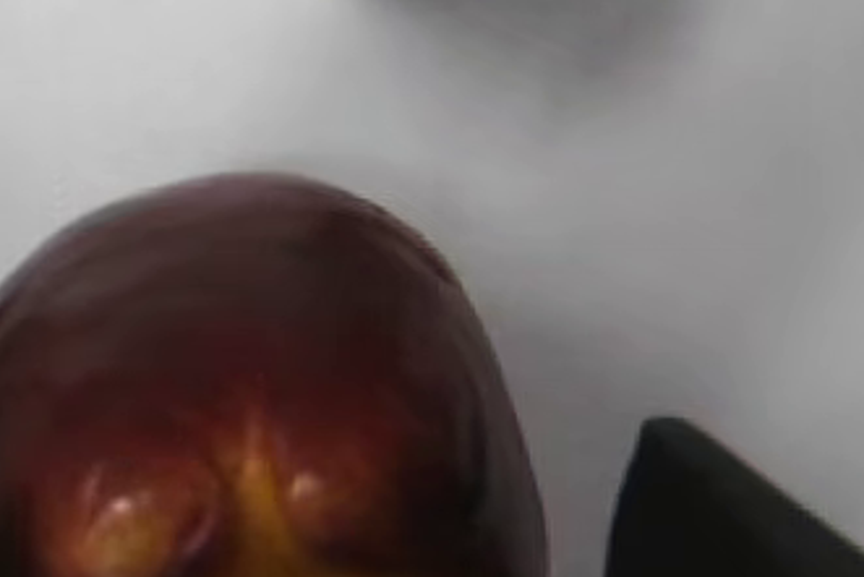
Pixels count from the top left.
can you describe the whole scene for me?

a glossy, dome-shaped object in dark reddish brown fills the lower left, with yellow and orange highlights near the bottom. a black, angled shape pokes in at the lower right corner. behind them is a soft grey surface with a darker smudge or shadow near the top.

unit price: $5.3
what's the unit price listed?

$5.3

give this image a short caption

shiny dark red dome against grey

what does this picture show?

a blurry close-up of a shiny, rounded dark red-brown object with glowing amber patches, in front of a plain grey background.

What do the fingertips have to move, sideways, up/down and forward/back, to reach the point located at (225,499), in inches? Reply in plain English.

The fingertips will meet the point located at (225,499) after a gripper-frame move of 0.1 in left, 0.8 in up and 0.9 in back.

